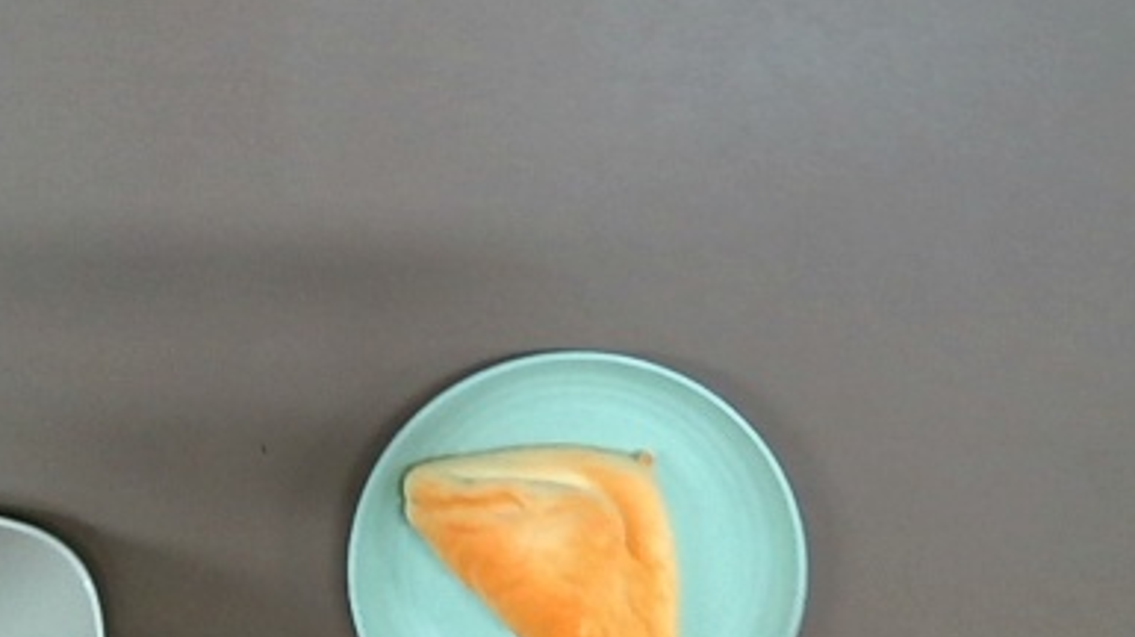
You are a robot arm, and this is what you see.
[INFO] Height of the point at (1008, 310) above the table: 0.0 centimeters.
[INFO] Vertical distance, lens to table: 50.0 centimeters.
